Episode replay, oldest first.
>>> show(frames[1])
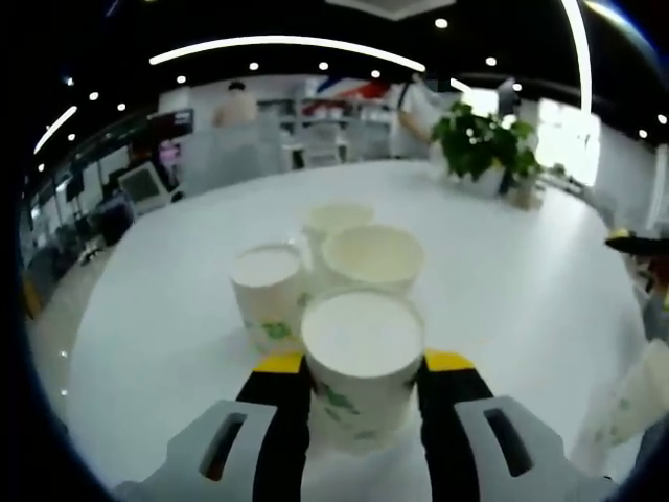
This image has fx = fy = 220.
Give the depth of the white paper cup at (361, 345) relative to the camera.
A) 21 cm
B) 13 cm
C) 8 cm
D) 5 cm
C
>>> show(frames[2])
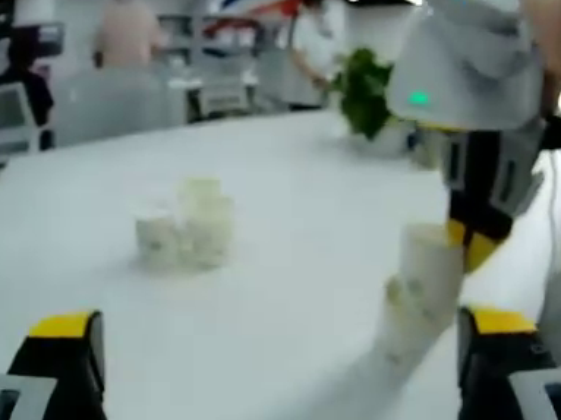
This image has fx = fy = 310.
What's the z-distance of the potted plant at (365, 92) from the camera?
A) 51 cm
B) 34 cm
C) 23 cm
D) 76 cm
D
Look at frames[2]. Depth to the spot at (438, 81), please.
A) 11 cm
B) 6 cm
A
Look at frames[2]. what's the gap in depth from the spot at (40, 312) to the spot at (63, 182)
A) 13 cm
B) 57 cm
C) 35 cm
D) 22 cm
C
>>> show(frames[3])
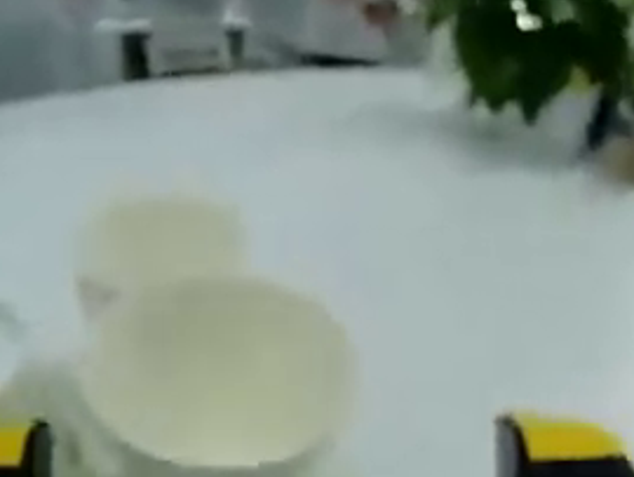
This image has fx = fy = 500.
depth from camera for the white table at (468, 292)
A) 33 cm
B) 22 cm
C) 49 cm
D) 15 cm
A
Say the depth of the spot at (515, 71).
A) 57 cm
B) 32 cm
A
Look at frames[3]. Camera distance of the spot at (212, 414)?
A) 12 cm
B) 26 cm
A
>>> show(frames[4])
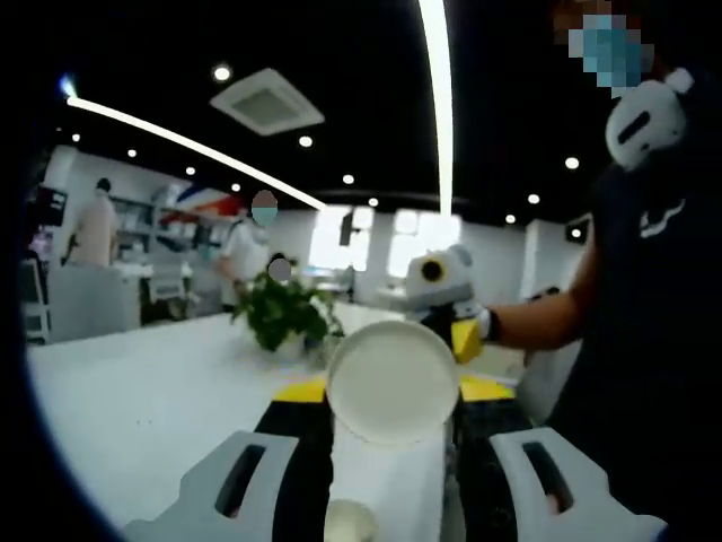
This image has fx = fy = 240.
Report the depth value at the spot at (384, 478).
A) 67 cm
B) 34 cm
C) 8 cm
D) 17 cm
B
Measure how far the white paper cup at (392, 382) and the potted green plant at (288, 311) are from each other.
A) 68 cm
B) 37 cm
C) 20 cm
A
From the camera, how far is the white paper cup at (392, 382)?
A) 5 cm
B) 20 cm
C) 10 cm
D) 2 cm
C
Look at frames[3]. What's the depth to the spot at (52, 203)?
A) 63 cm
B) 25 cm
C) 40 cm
C
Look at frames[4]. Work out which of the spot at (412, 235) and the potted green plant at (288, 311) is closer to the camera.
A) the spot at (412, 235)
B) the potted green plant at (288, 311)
B
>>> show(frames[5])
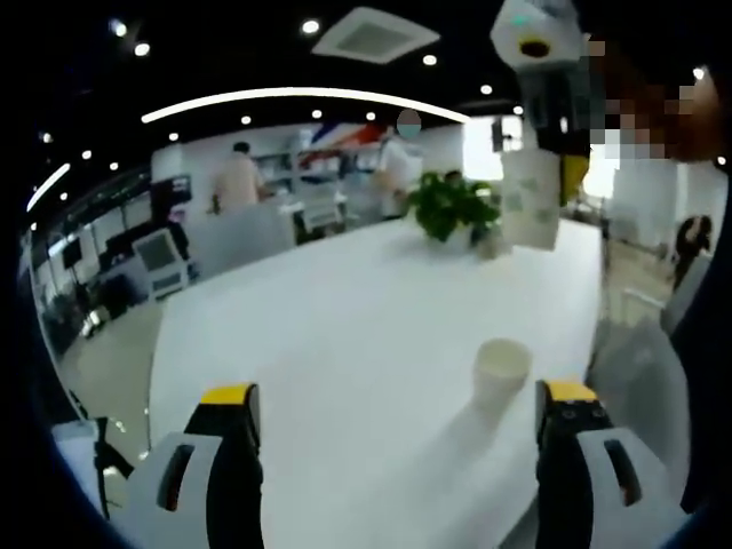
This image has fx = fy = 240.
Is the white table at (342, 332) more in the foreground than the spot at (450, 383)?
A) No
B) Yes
A
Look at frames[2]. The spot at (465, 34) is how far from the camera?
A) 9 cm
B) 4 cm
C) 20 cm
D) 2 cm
A
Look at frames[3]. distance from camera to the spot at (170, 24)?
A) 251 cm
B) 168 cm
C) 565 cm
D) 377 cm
A
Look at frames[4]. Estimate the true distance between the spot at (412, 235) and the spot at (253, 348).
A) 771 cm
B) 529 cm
B
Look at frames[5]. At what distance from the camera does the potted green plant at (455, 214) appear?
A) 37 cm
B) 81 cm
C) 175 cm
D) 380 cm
B
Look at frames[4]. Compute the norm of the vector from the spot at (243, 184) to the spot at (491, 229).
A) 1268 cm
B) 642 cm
B
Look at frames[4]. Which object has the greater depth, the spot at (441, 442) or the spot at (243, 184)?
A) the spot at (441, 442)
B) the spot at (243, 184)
B
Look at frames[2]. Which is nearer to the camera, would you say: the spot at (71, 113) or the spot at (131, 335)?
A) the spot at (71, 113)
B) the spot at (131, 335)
B
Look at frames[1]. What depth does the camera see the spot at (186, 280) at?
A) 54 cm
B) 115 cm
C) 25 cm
C
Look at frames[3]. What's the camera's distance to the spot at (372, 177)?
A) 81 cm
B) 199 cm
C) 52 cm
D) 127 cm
C
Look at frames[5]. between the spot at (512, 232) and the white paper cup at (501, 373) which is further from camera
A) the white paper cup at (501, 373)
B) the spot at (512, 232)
A
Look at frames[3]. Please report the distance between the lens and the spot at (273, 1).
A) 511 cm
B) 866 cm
A
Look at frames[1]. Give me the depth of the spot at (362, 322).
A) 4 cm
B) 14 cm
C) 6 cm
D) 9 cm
D
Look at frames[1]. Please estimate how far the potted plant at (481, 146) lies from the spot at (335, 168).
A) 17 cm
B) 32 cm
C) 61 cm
C
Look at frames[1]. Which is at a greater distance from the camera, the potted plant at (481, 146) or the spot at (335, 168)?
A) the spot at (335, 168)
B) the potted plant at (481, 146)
A
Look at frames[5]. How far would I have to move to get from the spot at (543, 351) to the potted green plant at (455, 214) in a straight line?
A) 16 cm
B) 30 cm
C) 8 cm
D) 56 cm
D
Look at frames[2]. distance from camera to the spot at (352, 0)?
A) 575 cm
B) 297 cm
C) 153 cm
A
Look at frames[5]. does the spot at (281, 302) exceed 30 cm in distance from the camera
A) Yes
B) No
A
